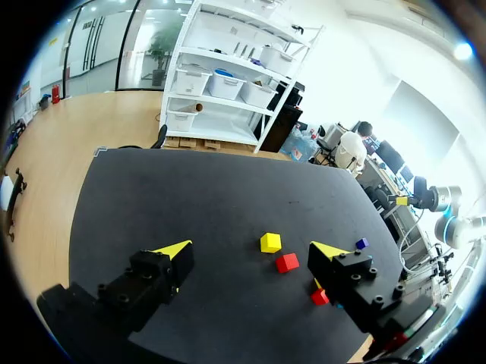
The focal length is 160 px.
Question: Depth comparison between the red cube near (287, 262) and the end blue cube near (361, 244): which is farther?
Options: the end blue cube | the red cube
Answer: the end blue cube

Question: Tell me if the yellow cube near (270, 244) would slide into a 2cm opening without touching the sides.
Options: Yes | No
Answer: No

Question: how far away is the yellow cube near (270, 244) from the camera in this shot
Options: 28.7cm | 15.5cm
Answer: 28.7cm

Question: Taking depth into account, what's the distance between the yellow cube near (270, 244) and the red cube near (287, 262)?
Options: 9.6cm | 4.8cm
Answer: 4.8cm

